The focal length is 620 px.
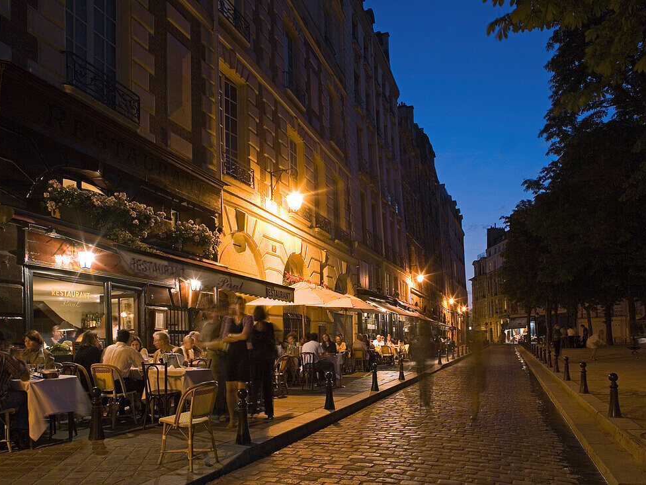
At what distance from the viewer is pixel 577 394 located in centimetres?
1169

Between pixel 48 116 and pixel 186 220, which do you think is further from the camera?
pixel 186 220

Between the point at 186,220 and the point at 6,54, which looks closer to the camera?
the point at 6,54

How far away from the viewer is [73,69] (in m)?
10.7

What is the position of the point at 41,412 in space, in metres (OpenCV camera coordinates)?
(-3.35, 2.03, 7.40)

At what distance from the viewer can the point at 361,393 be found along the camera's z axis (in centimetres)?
1314

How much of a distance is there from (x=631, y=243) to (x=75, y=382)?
18.7m

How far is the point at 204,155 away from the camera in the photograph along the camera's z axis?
15191 millimetres

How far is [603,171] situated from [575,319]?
40208 mm

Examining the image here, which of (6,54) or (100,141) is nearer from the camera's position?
(6,54)

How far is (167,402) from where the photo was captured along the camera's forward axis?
8.72 meters

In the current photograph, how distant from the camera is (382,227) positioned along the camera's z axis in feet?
118

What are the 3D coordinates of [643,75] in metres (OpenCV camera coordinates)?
(8.98, -4.68, 17.09)

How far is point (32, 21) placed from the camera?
9.91 meters

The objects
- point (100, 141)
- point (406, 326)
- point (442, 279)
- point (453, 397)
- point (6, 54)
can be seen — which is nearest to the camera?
point (6, 54)

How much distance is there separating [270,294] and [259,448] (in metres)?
7.23

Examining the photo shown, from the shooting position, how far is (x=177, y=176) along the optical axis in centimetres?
1366

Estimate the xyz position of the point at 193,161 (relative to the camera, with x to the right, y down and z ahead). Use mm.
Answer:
(-3065, -1924, 14616)

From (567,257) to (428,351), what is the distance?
1482 cm

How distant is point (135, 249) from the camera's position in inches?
397

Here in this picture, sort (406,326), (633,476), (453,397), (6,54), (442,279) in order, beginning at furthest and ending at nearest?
(442,279) > (406,326) > (453,397) > (6,54) > (633,476)

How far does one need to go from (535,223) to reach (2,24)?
19.3 meters

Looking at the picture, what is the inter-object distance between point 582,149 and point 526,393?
9.88m
